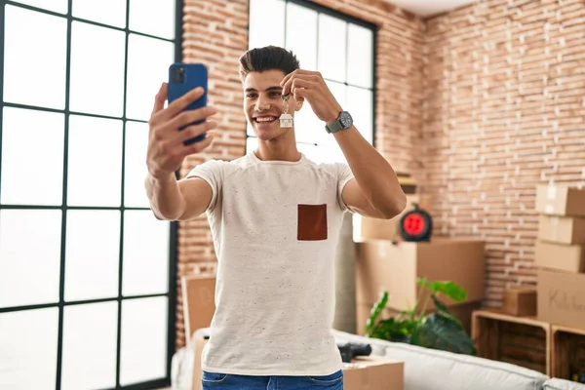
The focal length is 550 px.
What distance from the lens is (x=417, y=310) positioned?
3.89 m

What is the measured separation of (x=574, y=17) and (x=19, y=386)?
4.38 metres

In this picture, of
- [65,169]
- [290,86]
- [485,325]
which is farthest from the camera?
[485,325]

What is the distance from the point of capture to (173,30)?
3.54m

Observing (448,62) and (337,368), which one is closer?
(337,368)

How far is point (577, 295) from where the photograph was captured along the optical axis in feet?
11.3

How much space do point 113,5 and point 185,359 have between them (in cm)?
209

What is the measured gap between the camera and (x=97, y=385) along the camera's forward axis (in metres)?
3.19

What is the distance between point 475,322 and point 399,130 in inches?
69.0

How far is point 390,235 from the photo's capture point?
416 cm

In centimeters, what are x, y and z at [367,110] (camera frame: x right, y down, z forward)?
(65, -73, 481)

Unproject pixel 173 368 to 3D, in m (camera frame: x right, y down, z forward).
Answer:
(-0.68, 0.99, 3.17)

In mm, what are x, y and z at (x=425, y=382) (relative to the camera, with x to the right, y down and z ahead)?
(550, 776, 2291)

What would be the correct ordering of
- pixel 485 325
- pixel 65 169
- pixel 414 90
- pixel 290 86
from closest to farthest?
1. pixel 290 86
2. pixel 65 169
3. pixel 485 325
4. pixel 414 90

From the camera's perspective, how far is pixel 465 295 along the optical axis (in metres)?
3.70

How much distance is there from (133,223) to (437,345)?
1976mm

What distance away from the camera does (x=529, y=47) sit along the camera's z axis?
14.3 ft

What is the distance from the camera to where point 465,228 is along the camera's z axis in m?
4.74

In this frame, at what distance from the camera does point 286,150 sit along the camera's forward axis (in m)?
1.37

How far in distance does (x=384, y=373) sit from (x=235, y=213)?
3.90 ft

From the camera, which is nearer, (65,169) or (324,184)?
(324,184)

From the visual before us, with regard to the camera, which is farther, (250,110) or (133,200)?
(133,200)

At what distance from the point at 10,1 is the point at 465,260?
137 inches
